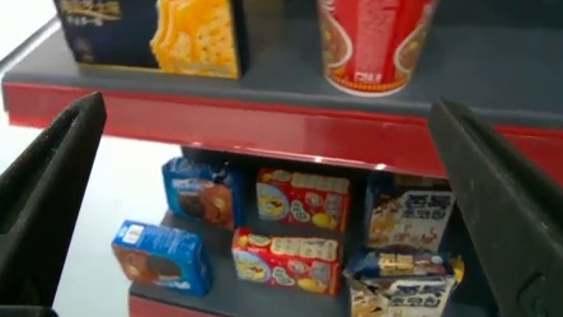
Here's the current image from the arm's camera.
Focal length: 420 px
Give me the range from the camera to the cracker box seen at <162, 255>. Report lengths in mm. 543 millimeters.
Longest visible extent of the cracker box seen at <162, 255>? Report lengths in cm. 14 centimeters.
